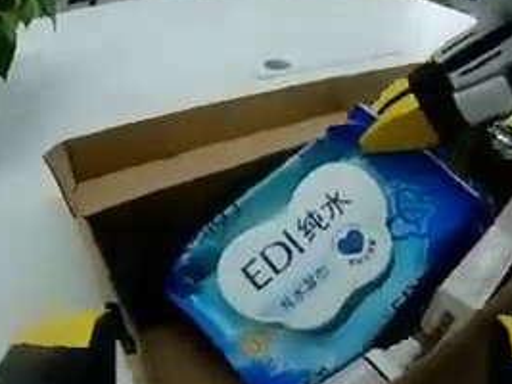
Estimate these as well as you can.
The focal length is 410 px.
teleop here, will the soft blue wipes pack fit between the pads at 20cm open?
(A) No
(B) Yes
B
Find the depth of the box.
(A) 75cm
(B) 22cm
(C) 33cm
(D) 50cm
B
